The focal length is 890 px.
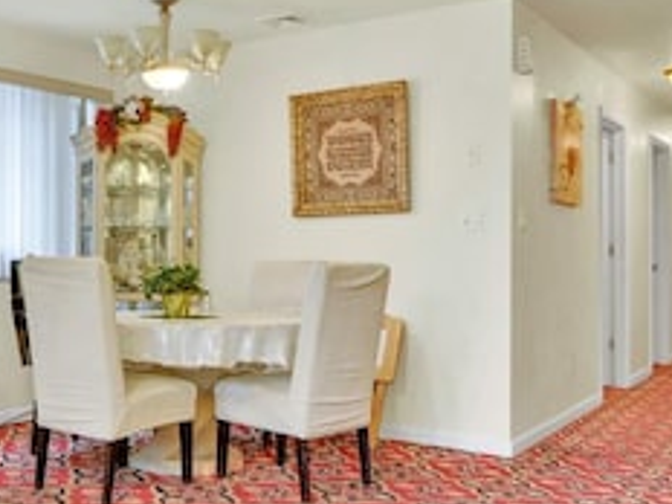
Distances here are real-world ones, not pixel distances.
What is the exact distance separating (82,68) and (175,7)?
119 cm

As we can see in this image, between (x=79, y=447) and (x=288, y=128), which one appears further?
(x=288, y=128)

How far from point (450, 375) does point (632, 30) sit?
230 cm

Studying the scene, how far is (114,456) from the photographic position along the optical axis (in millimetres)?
3408

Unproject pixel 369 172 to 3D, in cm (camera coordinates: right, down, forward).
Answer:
(15, -44, 514)

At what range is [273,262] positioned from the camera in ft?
15.9

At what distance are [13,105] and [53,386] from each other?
233cm

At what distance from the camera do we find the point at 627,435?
5.37 m

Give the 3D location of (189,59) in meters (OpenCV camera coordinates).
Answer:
(-0.74, -0.95, 4.41)

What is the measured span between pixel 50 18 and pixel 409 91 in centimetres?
202

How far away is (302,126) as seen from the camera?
5.36 meters

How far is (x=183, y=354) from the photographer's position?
361 centimetres

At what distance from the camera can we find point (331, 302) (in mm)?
3525

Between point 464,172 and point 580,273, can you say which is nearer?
point 464,172

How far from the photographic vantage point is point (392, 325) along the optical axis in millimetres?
4807

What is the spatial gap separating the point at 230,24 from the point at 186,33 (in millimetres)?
276

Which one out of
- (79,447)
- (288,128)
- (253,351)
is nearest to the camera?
(253,351)

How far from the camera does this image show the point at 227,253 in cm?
563

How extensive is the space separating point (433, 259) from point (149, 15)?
2.03 metres

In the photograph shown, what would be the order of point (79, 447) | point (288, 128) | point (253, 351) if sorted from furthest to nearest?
point (288, 128), point (79, 447), point (253, 351)

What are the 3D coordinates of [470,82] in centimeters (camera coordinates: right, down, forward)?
(65, -87, 490)

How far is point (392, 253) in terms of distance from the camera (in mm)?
5106
